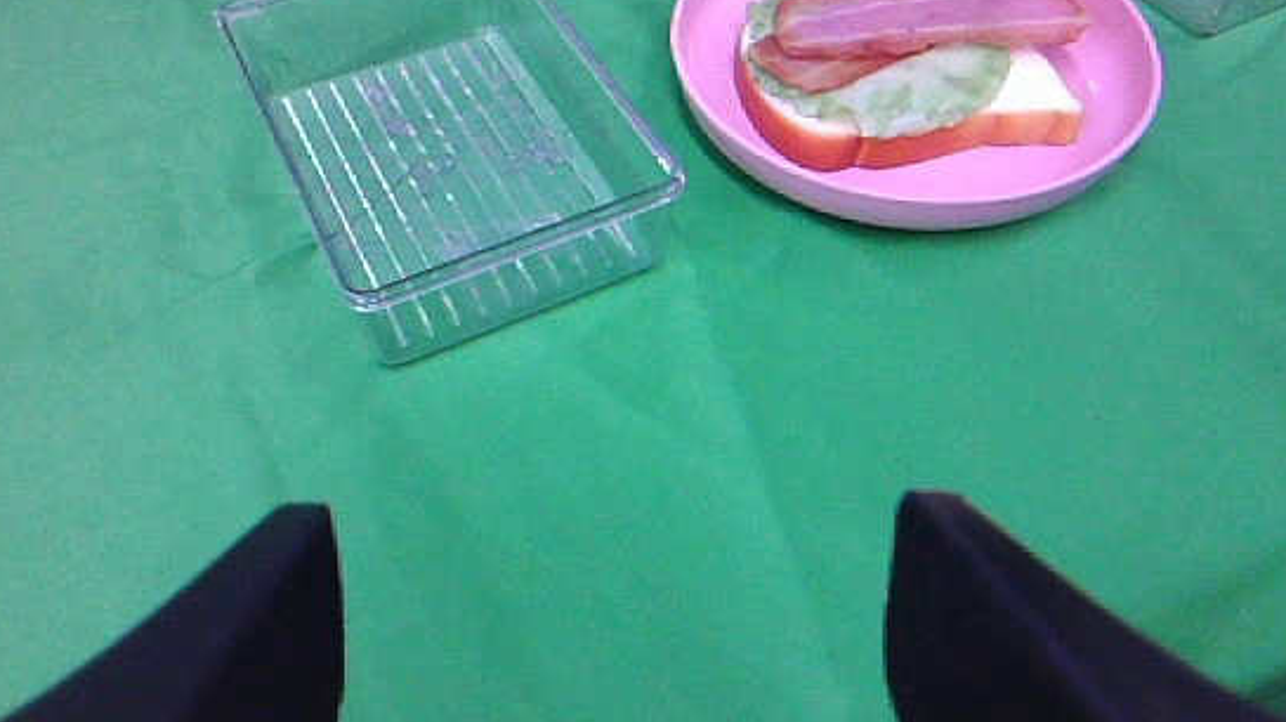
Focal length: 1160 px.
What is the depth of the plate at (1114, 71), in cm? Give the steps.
Real size ≈ 20.8 cm
Opposite edges: (671, 24), (1157, 105)
Size in pixels = √((1157 - 671)² + (105 - 24)²) = 493 px
Depth = focal length × real size / size in pixels = 1160 × 20.8 / 493 = 48.9 cm
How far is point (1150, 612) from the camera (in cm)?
37.4
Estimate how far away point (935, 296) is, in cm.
45.8
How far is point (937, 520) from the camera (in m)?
0.109
